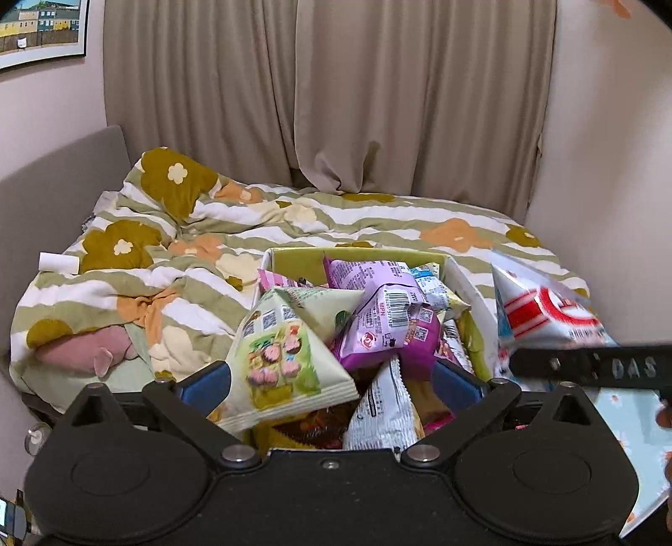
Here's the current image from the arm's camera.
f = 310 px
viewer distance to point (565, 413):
7.5 centimetres.
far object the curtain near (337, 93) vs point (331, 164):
Point (331, 164).
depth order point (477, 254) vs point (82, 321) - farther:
Point (477, 254).
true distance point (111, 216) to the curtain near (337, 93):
103.1 centimetres.
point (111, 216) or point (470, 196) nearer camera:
Point (111, 216).
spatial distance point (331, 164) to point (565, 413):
142.5 centimetres.
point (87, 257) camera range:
73.0 centimetres.
